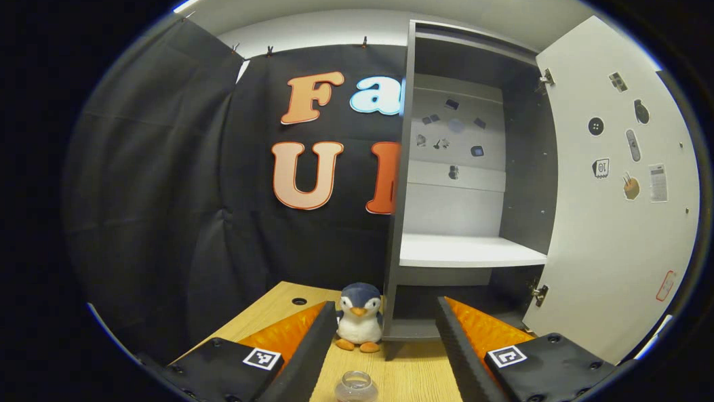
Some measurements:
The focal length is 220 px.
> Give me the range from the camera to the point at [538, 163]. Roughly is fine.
16 in
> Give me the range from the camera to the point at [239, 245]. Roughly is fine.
35 in
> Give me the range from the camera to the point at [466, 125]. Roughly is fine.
24 in
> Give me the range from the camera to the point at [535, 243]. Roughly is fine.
15 in
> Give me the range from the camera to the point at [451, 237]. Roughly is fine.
22 in
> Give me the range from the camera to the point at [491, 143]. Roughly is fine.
23 in
